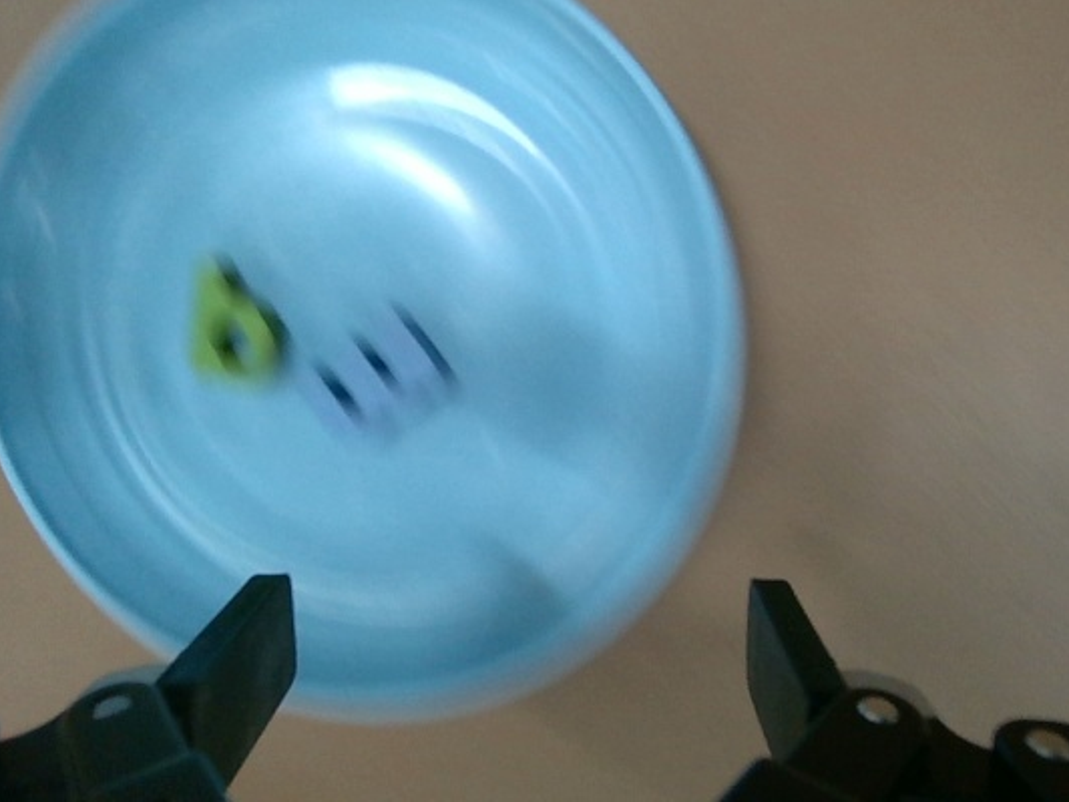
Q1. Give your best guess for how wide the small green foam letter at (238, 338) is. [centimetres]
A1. 2.3

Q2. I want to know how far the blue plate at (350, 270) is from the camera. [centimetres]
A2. 21.3

